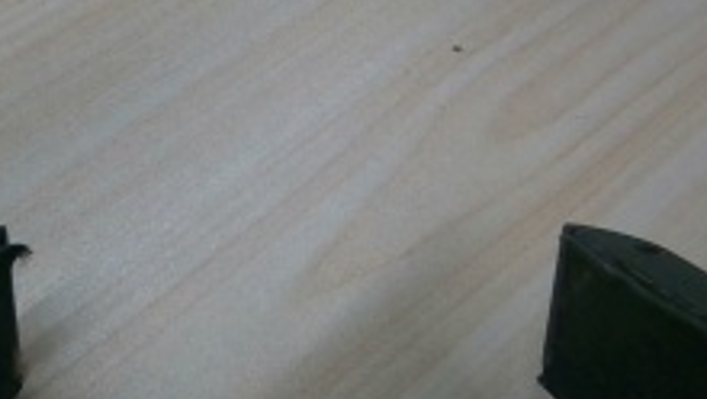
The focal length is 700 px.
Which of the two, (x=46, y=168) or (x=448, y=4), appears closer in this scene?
(x=46, y=168)

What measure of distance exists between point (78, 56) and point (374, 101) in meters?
0.058

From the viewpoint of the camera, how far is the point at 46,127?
12.0 cm

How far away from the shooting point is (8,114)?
0.119 meters

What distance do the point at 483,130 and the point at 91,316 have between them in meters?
0.083

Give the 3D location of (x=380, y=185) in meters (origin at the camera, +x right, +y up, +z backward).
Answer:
(0.004, 0.003, -0.133)

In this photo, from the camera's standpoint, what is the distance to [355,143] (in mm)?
136

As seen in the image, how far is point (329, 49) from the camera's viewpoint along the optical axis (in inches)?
5.66

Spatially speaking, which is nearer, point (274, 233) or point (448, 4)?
point (274, 233)

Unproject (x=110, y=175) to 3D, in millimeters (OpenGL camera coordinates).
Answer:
(-43, 4, -119)

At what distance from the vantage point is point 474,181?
13.9cm

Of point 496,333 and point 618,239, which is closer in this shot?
point 618,239

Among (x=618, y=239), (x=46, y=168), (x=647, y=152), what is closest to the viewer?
(x=618, y=239)

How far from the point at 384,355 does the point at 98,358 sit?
47 mm

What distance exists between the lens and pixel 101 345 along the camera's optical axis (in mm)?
106

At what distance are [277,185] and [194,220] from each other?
0.056ft

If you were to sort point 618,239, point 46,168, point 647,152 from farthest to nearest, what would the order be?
point 647,152 → point 46,168 → point 618,239

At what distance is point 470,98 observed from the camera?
0.485 feet

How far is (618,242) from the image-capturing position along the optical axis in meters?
0.091

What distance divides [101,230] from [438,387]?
6.3cm

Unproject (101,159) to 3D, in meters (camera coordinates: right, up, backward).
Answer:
(-0.045, 0.007, -0.120)

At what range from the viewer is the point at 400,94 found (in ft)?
0.471

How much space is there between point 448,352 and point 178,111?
65 millimetres
